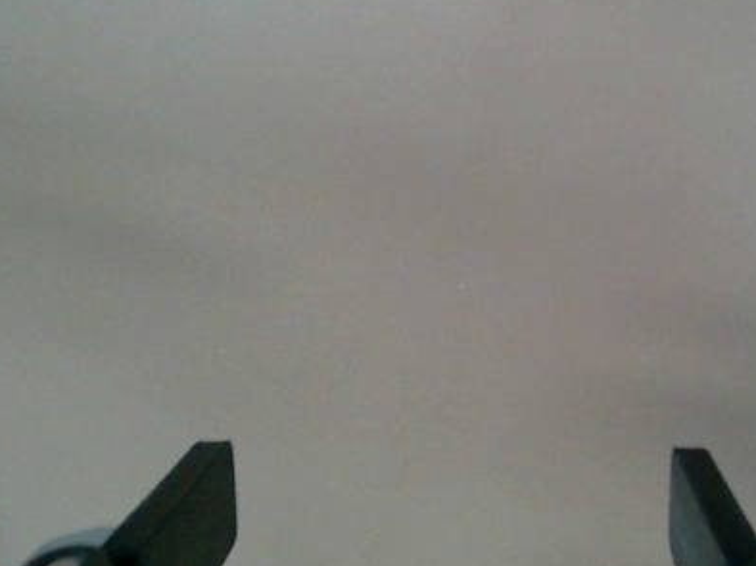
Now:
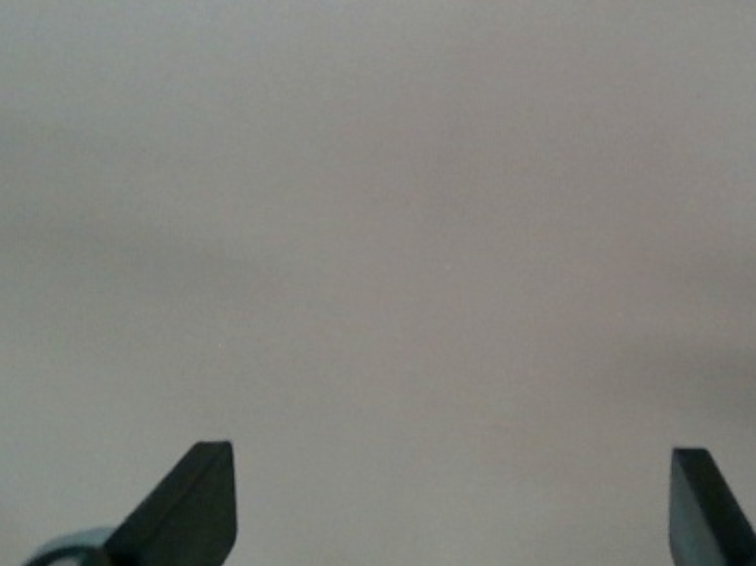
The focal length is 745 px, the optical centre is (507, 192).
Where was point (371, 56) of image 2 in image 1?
[401, 68]
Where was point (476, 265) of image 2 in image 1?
[490, 286]
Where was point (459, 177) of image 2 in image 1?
[480, 196]
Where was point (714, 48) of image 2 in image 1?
[746, 86]
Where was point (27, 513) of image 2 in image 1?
[8, 507]
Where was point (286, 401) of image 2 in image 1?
[285, 411]
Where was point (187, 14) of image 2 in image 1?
[219, 12]
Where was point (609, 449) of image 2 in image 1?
[610, 483]
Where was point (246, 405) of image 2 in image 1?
[243, 412]
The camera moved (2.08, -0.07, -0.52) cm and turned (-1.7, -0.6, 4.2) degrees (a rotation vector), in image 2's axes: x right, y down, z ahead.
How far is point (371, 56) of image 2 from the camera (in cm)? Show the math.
In image 1: (401, 68)
Lens distortion: small
With the camera's turn undone = (401, 68) rotated by (1.7, 0.6, -4.2) degrees = (399, 53)
Parallax in x = 399 − 371 = 28 px
Pixels from centre = 399 − 507 = -108 px
Depth = (focal length × move right − pixels from centre × move ahead) / parallax = (745 × 2.08 − (-108) × (-0.52)) / 28 = (1549.6 − 56.16) / 28 = 1493.44 / 28 = 53.3 cm
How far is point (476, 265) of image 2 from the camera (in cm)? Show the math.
In image 1: (490, 286)
Lens distortion: small
With the camera's turn undone = (490, 286) rotated by (1.7, 0.6, -4.2) degrees = (504, 264)
Parallax in x = 504 − 476 = 28 px
Pixels from centre = 504 − 507 = -3 px
Depth = (focal length × move right − pixels from centre × move ahead) / parallax = (745 × 2.08 − (-3) × (-0.52)) / 28 = (1549.6 − 1.56) / 28 = 1548.04 / 28 = 55.3 cm
